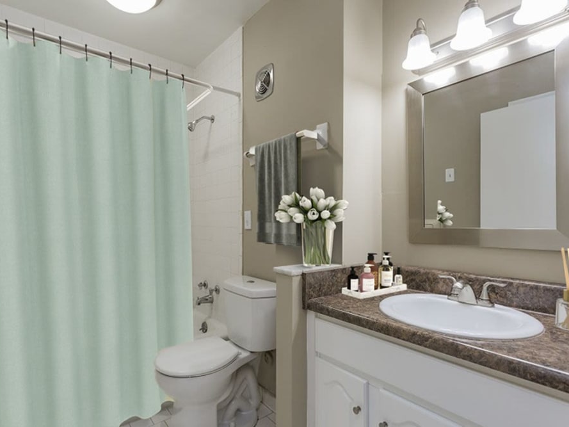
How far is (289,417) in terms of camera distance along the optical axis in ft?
4.17

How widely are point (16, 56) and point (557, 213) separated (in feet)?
7.41

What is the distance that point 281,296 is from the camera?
51.0 inches

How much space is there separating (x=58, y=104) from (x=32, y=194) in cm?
44

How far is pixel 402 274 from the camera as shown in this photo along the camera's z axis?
1.47 metres

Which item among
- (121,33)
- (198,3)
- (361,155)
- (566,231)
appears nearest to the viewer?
(566,231)

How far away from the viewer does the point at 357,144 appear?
1.52 metres

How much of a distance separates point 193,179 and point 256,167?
1151 mm

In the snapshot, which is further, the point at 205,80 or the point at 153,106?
the point at 205,80

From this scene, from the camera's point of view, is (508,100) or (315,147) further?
(315,147)

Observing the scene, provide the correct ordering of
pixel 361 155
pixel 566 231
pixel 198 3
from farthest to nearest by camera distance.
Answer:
pixel 198 3 → pixel 361 155 → pixel 566 231

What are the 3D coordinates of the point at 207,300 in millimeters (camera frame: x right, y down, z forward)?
(-612, 684, 2378)

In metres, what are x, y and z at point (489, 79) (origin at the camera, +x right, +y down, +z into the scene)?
(0.83, -0.55, 1.27)

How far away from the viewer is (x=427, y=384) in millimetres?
879

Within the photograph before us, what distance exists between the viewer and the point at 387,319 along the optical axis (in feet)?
3.28

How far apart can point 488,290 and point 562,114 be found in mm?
668

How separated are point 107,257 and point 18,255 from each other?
1.13 ft

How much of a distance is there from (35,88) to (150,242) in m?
0.87

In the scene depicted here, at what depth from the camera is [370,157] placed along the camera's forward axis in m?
1.58

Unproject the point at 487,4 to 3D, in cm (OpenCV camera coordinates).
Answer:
(81, -84, 125)

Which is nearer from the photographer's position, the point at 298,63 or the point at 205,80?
the point at 298,63

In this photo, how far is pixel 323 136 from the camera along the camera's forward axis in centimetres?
154

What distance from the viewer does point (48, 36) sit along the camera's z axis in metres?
1.34
